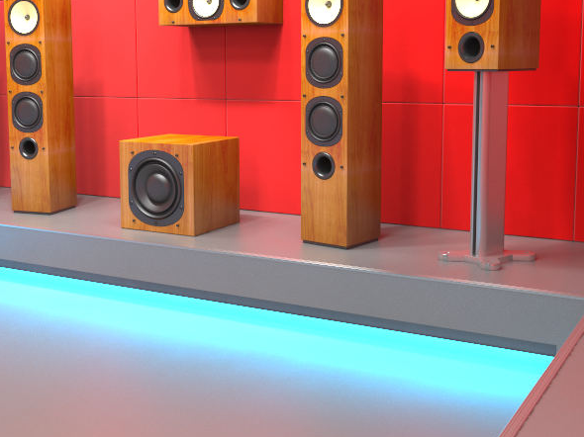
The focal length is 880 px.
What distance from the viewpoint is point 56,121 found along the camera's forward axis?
151 inches

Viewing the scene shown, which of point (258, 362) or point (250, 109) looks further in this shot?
point (250, 109)

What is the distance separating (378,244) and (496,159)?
1.82ft

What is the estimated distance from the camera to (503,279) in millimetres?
2789

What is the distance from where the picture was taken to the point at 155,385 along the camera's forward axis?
2546 mm

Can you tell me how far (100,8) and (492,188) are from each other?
7.22ft

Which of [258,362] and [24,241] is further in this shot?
[24,241]

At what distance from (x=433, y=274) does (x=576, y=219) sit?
795 millimetres

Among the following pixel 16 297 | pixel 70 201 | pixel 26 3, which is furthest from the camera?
pixel 70 201

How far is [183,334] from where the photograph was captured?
301cm

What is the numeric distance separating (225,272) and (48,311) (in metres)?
0.70

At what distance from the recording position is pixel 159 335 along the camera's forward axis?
2.99m

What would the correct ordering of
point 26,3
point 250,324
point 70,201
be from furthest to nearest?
point 70,201
point 26,3
point 250,324

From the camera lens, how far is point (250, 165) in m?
3.93

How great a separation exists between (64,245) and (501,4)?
6.18 ft

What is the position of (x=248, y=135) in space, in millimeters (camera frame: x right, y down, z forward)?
(-193, -370, 3912)

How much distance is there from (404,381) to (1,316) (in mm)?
1500

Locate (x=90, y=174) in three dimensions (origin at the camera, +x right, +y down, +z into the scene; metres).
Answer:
(-1.02, -0.22, 4.37)

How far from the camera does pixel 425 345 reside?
2.94 m

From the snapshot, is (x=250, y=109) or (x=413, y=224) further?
(x=250, y=109)

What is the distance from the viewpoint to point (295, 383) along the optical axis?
259cm

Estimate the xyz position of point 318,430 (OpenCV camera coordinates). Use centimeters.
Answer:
(6, 53, 227)

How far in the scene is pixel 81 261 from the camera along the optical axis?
136 inches
